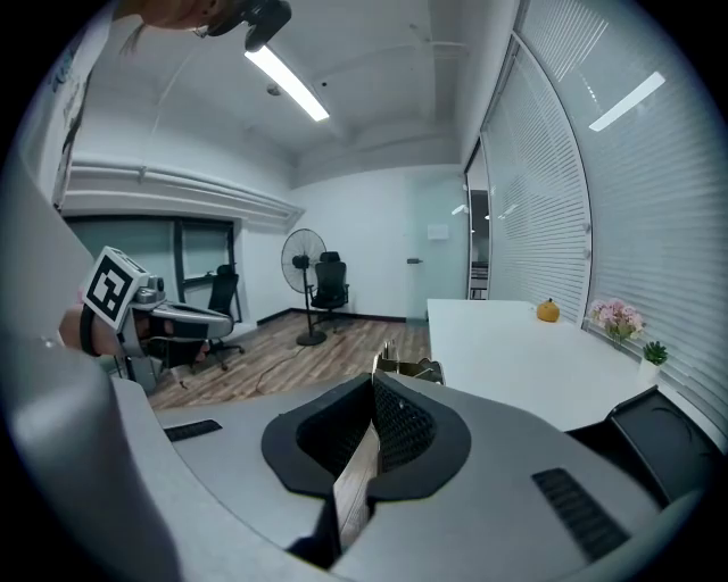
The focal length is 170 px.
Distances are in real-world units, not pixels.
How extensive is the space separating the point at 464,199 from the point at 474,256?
81.6 cm

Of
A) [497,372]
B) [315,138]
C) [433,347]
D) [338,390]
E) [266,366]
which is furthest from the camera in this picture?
[315,138]

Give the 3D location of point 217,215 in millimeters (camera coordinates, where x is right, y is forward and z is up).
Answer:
(-2095, 1792, 999)

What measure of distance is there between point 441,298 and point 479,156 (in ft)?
6.41

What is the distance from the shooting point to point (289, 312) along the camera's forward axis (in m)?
3.27

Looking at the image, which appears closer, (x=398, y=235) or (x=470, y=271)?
(x=470, y=271)

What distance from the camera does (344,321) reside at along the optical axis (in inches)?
111.64

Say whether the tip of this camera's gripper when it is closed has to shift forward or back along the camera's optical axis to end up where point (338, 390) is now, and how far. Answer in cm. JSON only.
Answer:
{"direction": "back", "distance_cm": 2.4}

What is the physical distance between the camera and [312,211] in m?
2.86

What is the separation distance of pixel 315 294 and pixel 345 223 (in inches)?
49.67

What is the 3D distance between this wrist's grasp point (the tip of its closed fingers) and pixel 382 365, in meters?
0.02

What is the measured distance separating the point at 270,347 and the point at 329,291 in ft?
3.80

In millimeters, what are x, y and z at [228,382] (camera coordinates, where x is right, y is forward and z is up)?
(-1335, 1216, -884)

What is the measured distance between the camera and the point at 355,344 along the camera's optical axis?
2030 mm

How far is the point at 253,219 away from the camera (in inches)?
93.57

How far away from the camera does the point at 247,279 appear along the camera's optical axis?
2.39m

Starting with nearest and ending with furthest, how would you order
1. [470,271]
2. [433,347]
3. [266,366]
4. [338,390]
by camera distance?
[338,390] < [433,347] < [266,366] < [470,271]

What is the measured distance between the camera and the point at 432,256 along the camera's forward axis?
2.32m

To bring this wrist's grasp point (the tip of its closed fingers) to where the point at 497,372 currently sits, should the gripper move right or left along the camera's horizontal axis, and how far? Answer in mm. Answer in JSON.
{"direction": "right", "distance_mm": 273}

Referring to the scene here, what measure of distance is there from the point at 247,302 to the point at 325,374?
1.89m

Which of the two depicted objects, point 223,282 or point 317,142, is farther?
point 317,142

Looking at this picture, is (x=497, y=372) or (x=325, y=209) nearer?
(x=497, y=372)

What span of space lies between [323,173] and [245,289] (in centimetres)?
239.7

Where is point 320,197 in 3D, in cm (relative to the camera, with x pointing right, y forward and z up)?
(-89.6, 277.8, 161.5)

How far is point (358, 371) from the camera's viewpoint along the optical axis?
1.53 m

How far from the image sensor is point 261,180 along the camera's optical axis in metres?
2.27

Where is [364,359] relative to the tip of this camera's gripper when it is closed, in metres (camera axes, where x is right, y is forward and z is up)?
(-0.058, 1.613, -0.696)
